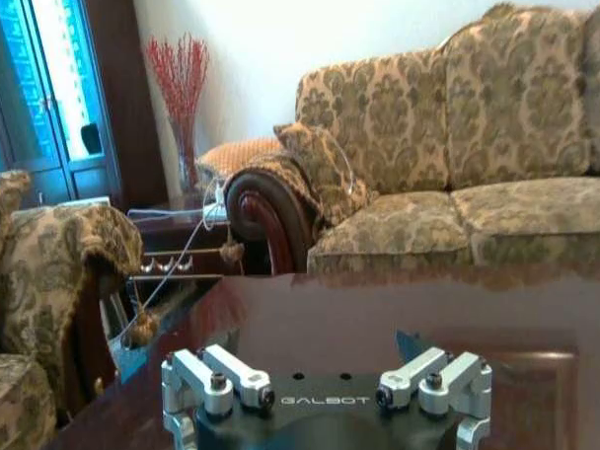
Given point (113,275) and point (280,279), the farther one from the lens is point (113,275).
Given point (499,84) and point (12,353), the farther one from the lens is point (499,84).
Given point (582,154) and point (184,29), the farther one from the lens is point (184,29).
